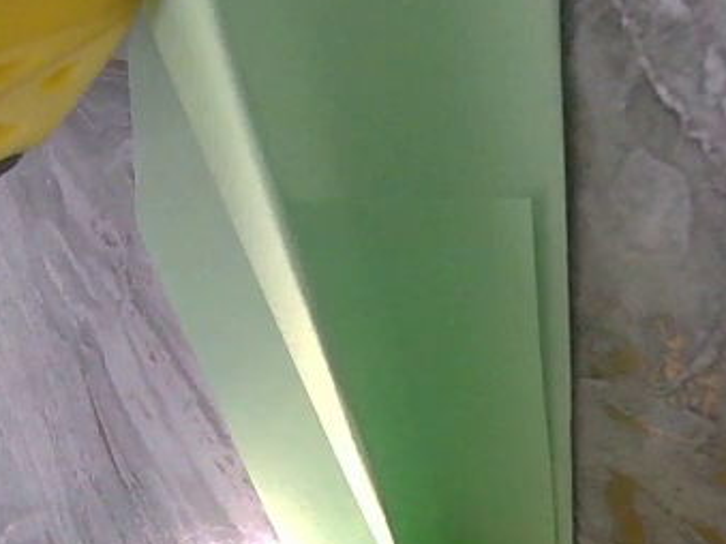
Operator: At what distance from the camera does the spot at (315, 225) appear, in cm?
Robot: Depth: 8.7 cm.
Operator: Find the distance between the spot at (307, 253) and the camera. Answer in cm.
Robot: Roughly 8.9 cm.
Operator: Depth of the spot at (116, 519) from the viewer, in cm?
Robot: Somewhere near 17.7 cm.
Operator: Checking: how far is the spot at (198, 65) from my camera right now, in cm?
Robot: Approximately 8.8 cm.
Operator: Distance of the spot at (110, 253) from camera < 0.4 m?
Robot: yes
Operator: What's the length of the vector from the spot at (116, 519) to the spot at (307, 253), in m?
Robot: About 0.114 m apart.
